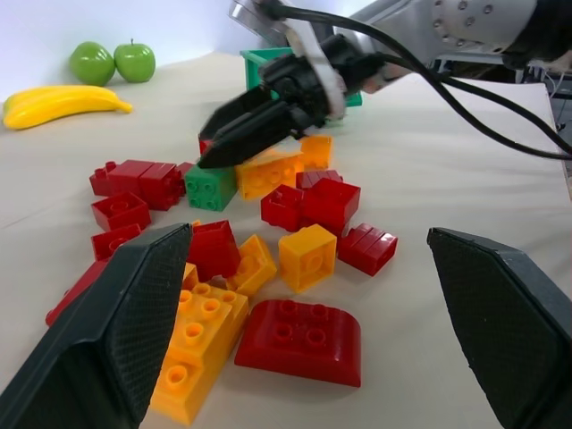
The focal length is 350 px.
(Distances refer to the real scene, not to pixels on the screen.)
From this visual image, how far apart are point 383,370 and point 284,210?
0.13 metres

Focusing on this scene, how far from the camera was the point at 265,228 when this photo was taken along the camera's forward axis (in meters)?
0.28

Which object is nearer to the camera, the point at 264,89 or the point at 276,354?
the point at 276,354

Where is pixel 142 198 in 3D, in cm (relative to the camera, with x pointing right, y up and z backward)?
(-11.7, 1.4, -28.6)

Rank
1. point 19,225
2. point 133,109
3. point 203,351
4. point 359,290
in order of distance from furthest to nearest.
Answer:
1. point 133,109
2. point 19,225
3. point 359,290
4. point 203,351

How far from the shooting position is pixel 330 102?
247 millimetres

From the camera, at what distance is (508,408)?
0.223ft

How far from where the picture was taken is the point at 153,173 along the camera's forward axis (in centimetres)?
28.1

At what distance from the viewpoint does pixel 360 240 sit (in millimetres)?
240

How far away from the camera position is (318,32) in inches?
9.48

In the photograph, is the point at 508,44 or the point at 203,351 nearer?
the point at 203,351

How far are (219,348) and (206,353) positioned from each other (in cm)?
1.3

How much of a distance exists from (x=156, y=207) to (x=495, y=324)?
26.5 cm

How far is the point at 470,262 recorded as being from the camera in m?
0.08

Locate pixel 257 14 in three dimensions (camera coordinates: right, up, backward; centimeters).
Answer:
(-1.8, 12.6, -21.8)

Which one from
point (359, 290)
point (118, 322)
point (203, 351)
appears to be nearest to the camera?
point (118, 322)

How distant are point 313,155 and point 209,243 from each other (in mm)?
177

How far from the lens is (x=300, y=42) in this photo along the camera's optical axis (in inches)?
9.10

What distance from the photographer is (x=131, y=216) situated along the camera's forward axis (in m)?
0.25

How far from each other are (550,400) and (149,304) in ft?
0.25

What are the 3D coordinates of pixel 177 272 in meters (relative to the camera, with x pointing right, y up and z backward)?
(-0.028, -0.015, -0.091)

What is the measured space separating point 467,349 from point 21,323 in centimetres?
22.4

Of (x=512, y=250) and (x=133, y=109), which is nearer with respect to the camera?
(x=512, y=250)
